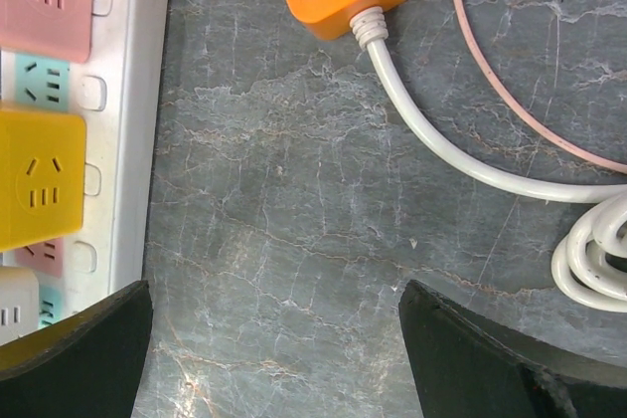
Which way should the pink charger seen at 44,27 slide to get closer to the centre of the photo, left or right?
right
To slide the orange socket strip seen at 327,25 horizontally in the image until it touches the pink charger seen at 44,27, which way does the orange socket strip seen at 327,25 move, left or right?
left
